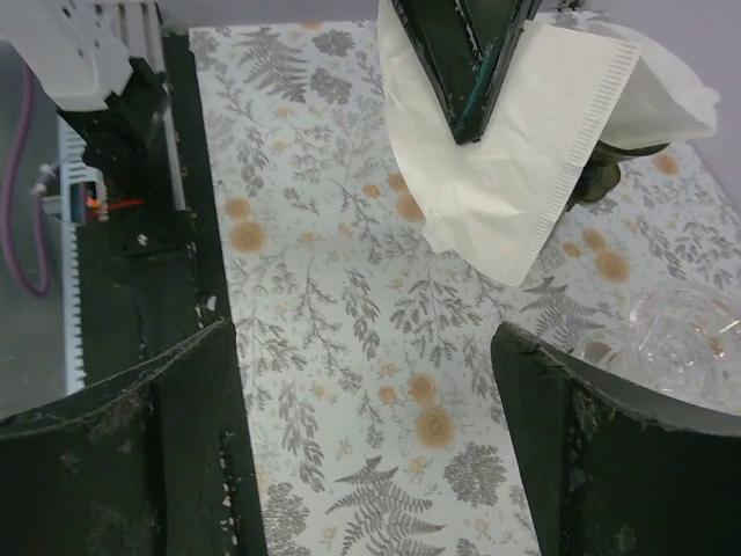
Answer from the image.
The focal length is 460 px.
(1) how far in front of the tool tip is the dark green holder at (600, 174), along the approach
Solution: about 26cm
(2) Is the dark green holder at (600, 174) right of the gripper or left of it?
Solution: right
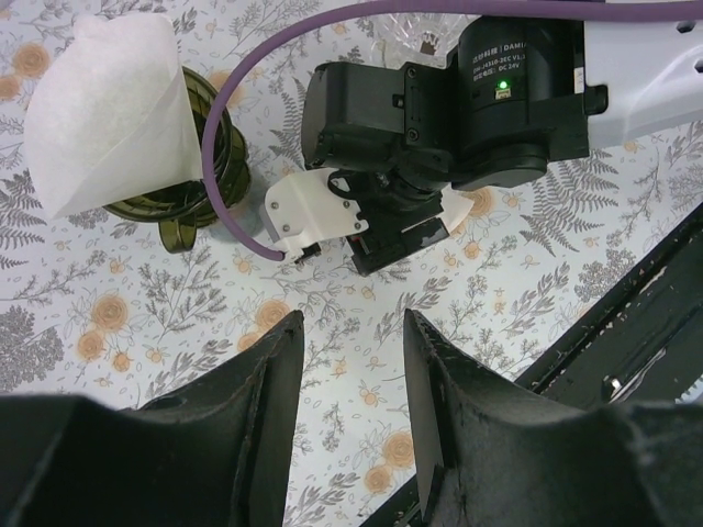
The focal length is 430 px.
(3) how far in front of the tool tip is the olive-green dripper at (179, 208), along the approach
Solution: about 14cm
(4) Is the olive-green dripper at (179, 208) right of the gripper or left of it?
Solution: left
